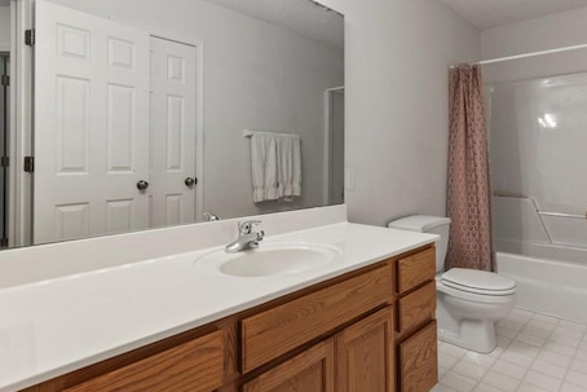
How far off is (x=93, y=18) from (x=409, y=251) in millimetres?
1368

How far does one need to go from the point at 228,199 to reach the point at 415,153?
1615 millimetres

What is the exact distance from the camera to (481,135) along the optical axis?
113 inches

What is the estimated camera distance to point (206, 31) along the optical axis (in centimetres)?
142

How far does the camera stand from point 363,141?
218 cm

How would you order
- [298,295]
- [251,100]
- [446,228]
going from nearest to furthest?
1. [298,295]
2. [251,100]
3. [446,228]

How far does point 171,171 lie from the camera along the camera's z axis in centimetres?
135

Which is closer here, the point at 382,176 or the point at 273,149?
the point at 273,149

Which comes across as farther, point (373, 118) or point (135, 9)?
point (373, 118)

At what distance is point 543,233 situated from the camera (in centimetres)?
326

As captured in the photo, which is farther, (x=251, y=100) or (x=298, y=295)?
(x=251, y=100)

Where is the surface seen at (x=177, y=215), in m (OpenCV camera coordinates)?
(-0.41, 0.07, 1.37)

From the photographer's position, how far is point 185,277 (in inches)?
43.3

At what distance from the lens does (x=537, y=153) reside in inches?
128

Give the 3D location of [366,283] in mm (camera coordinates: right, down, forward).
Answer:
(244, 288, 1282)

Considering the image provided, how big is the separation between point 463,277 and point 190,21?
78.4 inches

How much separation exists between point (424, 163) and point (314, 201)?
1.23 metres

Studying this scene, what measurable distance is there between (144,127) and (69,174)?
27 centimetres

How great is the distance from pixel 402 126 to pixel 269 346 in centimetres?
191

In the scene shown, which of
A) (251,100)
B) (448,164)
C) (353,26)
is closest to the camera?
(251,100)

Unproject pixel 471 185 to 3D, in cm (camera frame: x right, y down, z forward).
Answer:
(138, -9, 294)

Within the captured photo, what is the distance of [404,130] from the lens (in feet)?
8.26

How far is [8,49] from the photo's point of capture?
3.23ft
